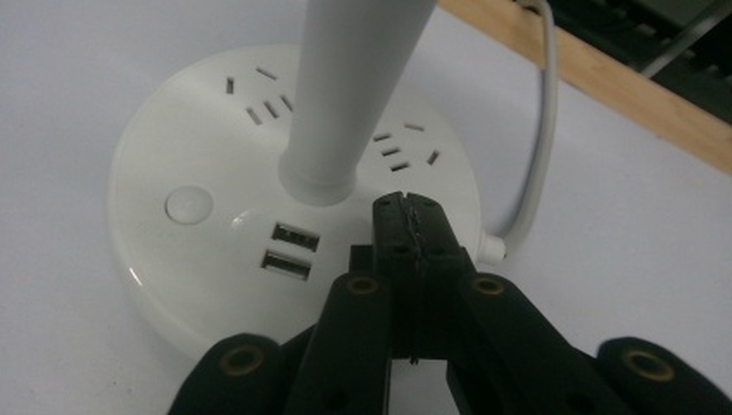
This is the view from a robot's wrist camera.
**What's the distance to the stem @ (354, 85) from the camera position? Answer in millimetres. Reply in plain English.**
The stem @ (354, 85) lies at roughly 62 millimetres from the camera.

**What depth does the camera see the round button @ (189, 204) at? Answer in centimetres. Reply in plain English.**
The z-distance from the camera to the round button @ (189, 204) is 10 centimetres.

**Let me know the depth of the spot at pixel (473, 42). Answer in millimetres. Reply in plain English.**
The spot at pixel (473, 42) sits 226 millimetres from the camera.

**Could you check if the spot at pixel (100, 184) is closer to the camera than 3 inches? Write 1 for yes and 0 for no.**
0

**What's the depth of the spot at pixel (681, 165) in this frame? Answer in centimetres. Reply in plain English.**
The estimated depth of the spot at pixel (681, 165) from the camera is 23 centimetres.

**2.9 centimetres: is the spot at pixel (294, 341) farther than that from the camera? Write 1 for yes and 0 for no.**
1

